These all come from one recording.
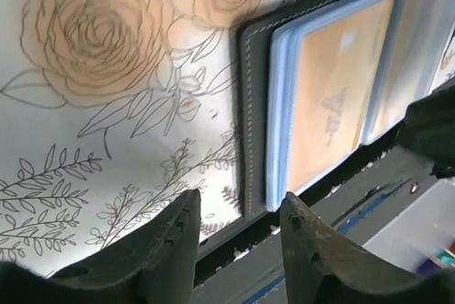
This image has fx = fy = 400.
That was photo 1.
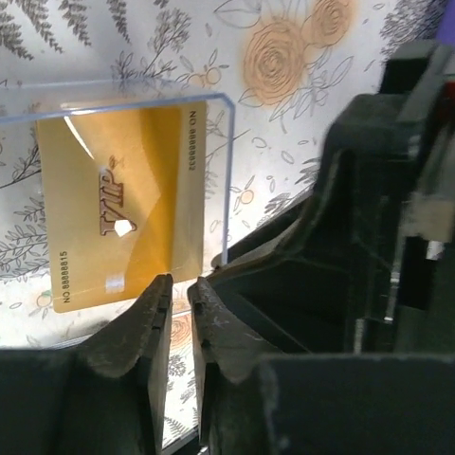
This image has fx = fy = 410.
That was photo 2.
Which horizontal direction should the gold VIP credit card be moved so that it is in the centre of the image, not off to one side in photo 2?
right
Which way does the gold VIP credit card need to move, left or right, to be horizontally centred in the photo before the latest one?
left
